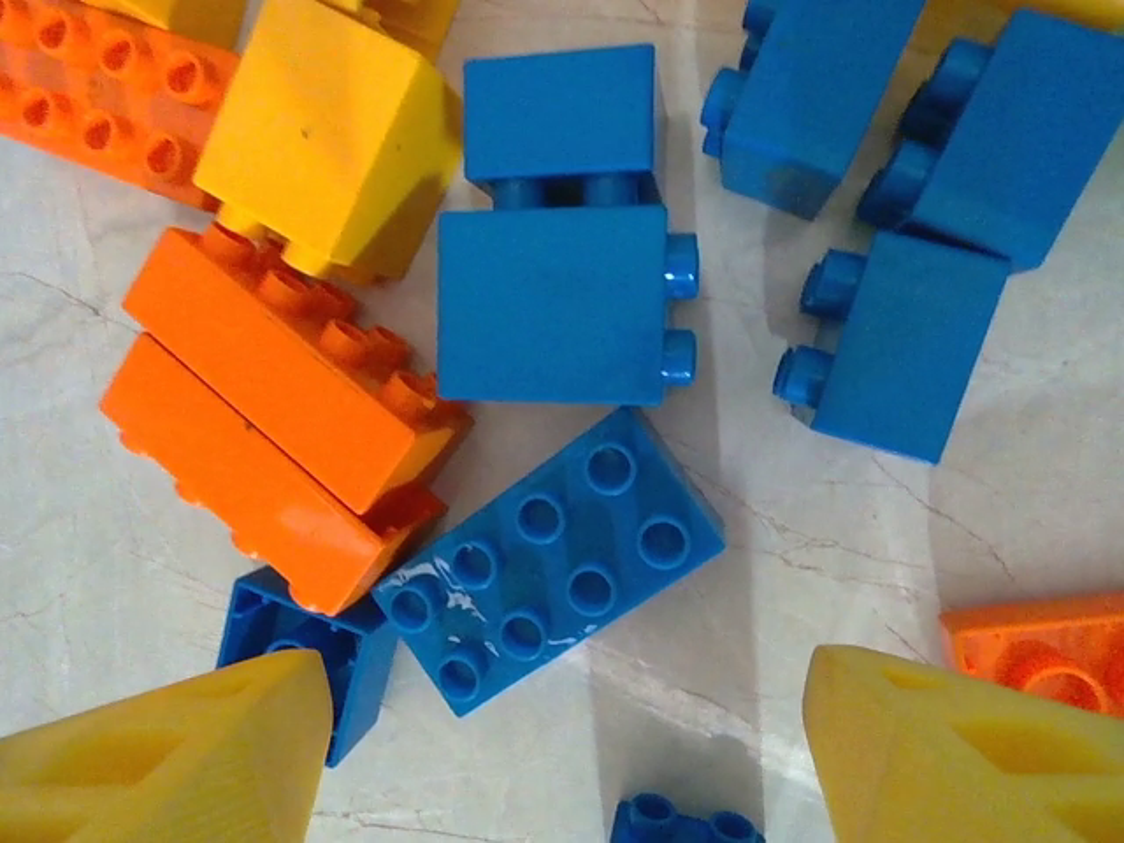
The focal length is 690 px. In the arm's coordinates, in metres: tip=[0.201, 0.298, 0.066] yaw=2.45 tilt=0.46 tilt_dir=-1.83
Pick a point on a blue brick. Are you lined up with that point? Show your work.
Blue brick: at (606, 522)
Spot straight below the gripper: (601, 608)
Error right in the image: about 0.001 m
Error up in the image: about 0.016 m
Image right, in the arm's axes = (cos(yaw), sin(yaw)) = (cos(2.45), sin(2.45)) = (-0.770, 0.638)
Image up, in the arm's axes = (-sin(yaw), cos(yaw)) = (-0.638, -0.770)
Move = error right * image right + error up * image up = 0.001 * (-0.770, 0.638) + 0.016 * (-0.638, -0.770) = (-0.011, -0.012) m
Target = tip + move = (0.201, 0.298) + (-0.011, -0.012) = (0.190, 0.286) m
Distance to move = sqrt((-0.011)^2 + (-0.012)^2) = 0.016 m
Lined up (within 0.02 m)? 0.016 < 0.02, so yes
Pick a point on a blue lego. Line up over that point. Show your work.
Blue lego: at (785, 118)
Spot straight below the gripper: (601, 608)
Error right in the image: about 0.030 m
Error up in the image: about 0.081 m
Image right, in the arm's axes = (cos(yaw), sin(yaw)) = (cos(2.45), sin(2.45)) = (-0.770, 0.638)
Image up, in the arm's axes = (-sin(yaw), cos(yaw)) = (-0.638, -0.770)
Move = error right * image right + error up * image up = 0.030 * (-0.770, 0.638) + 0.081 * (-0.638, -0.770) = (-0.075, -0.043) m
Target = tip + move = (0.201, 0.298) + (-0.075, -0.043) = (0.126, 0.255) m
Distance to move = sqrt((-0.075)^2 + (-0.043)^2) = 0.086 m
Lined up before moving (within 0.02 m)? 0.086 >= 0.02, so no
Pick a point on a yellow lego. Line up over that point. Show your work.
Yellow lego: at (334, 148)
Spot straight below the gripper: (601, 608)
Error right in the image: about -0.045 m
Error up in the image: about 0.082 m
Image right, in the arm's axes = (cos(yaw), sin(yaw)) = (cos(2.45), sin(2.45)) = (-0.770, 0.638)
Image up, in the arm's axes = (-sin(yaw), cos(yaw)) = (-0.638, -0.770)
Move = error right * image right + error up * image up = -0.045 * (-0.770, 0.638) + 0.082 * (-0.638, -0.770) = (-0.018, -0.092) m
Target = tip + move = (0.201, 0.298) + (-0.018, -0.092) = (0.183, 0.206) m
Distance to move = sqrt((-0.018)^2 + (-0.092)^2) = 0.094 m
Lined up before moving (within 0.02 m)? 0.094 >= 0.02, so no
